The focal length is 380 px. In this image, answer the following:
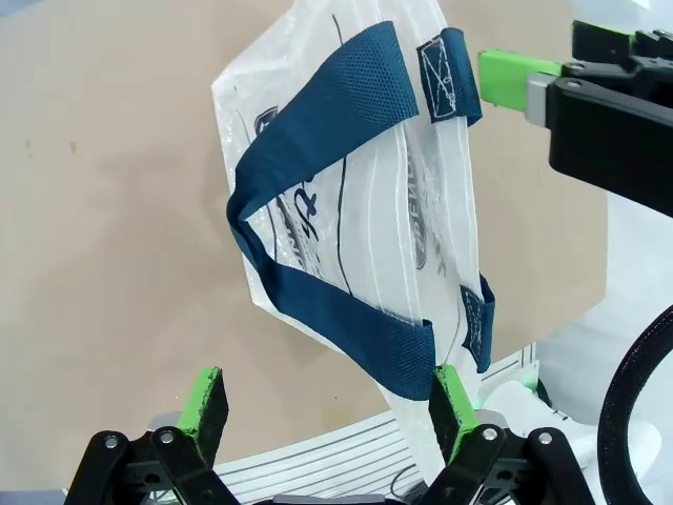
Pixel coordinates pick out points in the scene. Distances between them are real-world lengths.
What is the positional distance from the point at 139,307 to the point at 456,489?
0.376 metres

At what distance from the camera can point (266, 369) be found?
0.423 metres

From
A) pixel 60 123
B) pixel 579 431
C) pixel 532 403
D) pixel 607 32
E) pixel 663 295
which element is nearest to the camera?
pixel 607 32

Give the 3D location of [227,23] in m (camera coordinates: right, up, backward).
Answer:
(-0.117, 0.252, -0.345)

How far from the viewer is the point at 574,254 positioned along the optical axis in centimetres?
57.1

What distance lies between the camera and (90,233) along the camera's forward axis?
13.33 inches

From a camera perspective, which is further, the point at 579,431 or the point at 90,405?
the point at 579,431

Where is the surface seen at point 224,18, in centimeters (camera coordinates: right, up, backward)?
(-12.0, 25.8, -34.2)

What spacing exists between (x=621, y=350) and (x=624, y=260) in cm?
38.1

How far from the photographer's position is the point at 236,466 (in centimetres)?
56.9

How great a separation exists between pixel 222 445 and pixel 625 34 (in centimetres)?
53.7

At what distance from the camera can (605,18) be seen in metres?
0.673

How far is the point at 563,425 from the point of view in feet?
1.894

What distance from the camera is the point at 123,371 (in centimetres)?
36.9

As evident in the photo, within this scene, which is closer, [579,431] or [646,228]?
[579,431]

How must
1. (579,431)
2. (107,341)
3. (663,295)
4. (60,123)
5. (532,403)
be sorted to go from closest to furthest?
(60,123), (107,341), (579,431), (532,403), (663,295)

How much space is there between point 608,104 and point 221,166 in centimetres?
35.3

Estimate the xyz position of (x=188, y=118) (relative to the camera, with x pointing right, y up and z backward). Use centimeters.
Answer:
(-15.1, 14.3, -35.3)

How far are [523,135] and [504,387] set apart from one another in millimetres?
531

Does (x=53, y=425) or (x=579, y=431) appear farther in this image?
(x=579, y=431)

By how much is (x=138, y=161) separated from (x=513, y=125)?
0.481m

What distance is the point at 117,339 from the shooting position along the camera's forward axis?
362mm

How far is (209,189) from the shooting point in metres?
0.372
